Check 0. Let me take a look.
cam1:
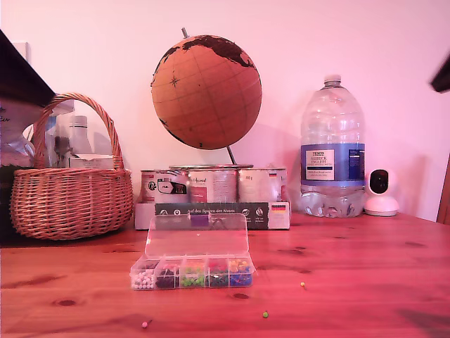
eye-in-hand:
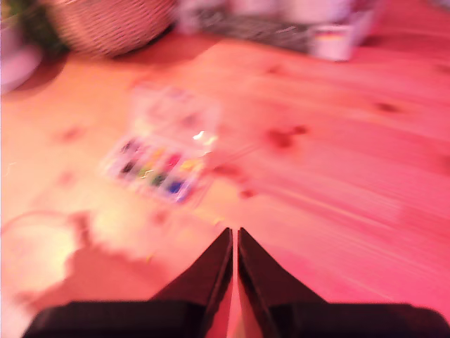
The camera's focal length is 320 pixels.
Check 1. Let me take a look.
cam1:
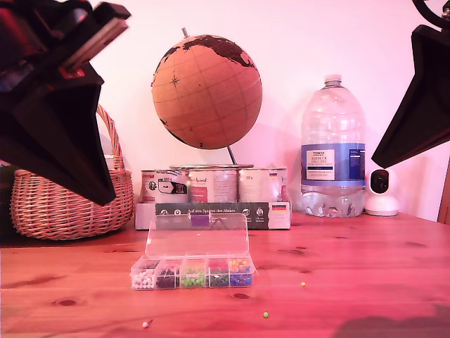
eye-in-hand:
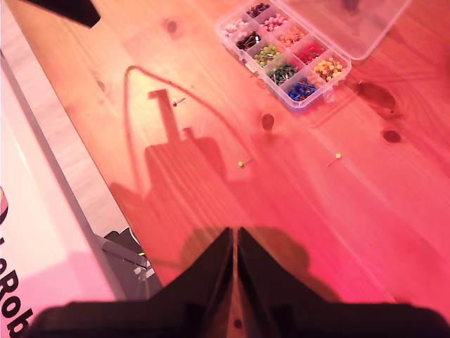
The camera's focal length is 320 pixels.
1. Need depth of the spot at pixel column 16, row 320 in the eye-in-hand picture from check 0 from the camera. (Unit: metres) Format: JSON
{"answer_m": 0.323}
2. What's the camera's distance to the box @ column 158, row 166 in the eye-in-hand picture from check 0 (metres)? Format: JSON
{"answer_m": 0.389}
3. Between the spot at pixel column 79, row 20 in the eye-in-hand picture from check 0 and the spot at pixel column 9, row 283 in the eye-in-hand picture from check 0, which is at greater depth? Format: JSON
{"answer": "spot at pixel column 79, row 20 in the eye-in-hand picture from check 0"}
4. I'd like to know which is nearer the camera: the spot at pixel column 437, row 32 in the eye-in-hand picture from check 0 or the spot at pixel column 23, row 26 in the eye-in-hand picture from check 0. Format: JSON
{"answer": "spot at pixel column 437, row 32 in the eye-in-hand picture from check 0"}
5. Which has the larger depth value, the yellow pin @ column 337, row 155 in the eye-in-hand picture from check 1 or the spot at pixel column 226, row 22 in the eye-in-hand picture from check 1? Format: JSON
{"answer": "spot at pixel column 226, row 22 in the eye-in-hand picture from check 1"}
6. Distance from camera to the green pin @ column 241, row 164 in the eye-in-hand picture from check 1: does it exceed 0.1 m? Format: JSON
{"answer": true}
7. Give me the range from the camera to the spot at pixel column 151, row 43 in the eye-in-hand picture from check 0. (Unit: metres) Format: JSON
{"answer_m": 0.577}
